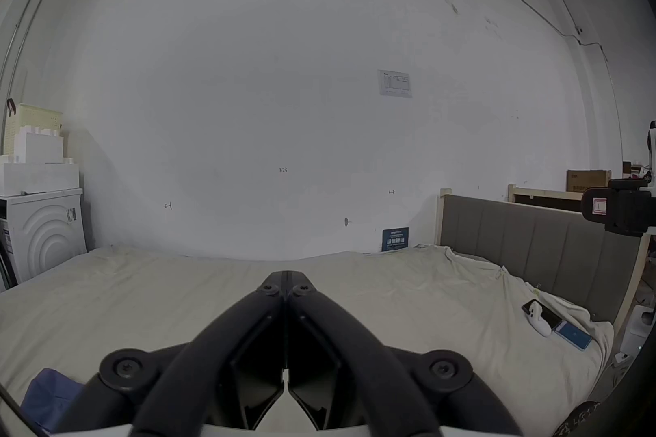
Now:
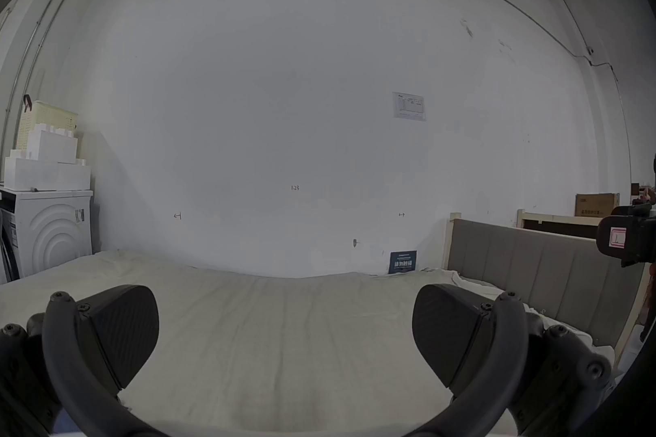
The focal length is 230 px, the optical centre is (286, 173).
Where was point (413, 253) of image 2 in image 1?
[405, 230]
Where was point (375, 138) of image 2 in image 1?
[361, 116]
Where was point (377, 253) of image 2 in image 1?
[369, 231]
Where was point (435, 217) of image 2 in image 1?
[425, 193]
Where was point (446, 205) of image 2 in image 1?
[436, 181]
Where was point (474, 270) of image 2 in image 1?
[467, 245]
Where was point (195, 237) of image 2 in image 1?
[187, 226]
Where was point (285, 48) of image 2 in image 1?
[267, 31]
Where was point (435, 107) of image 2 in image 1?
[421, 84]
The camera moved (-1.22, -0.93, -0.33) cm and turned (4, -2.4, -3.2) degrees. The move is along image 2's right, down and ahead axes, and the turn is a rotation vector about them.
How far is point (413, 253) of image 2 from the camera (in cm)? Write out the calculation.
Match in image 1: (405, 230)
Lens distortion: too large to triangulate
Depth by eye ≈ 116.6 cm
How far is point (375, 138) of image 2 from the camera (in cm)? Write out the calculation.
Match in image 1: (361, 116)
Lens distortion: small
Without the rotation = (361, 116) rotated by (-4, 2.4, 3.2) degrees = (373, 137)
Shift in x = 373 − 375 = -2 px, too small to triangulate
Depth by eye ≈ 121.1 cm
